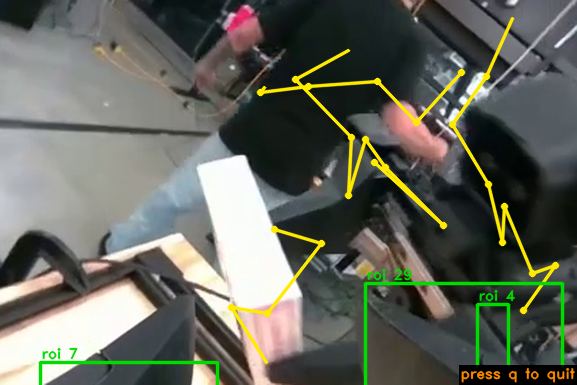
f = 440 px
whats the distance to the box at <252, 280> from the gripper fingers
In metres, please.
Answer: I'd put it at 0.034 m.
